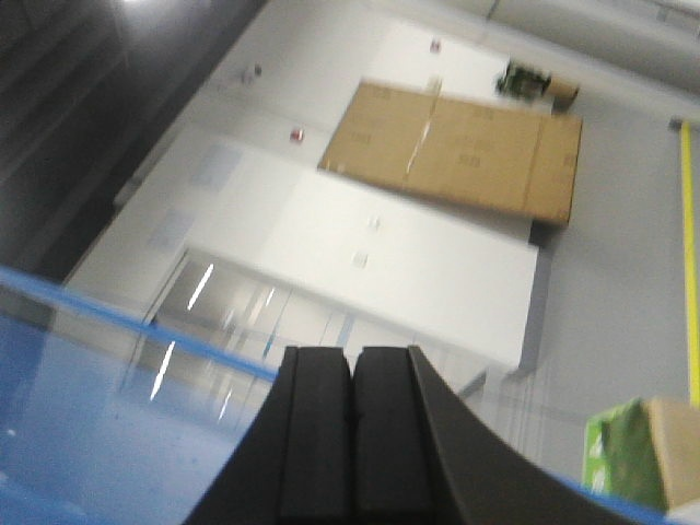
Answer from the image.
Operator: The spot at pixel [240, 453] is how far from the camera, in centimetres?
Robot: 8.3 cm
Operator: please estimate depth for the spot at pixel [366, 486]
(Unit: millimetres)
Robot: 80 mm
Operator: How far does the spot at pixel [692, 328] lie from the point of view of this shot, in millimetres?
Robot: 2129 mm
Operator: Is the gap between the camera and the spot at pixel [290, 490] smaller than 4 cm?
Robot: no
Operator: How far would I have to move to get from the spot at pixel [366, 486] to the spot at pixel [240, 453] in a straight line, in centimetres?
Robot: 2.0 cm
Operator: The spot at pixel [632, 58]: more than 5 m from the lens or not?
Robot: no
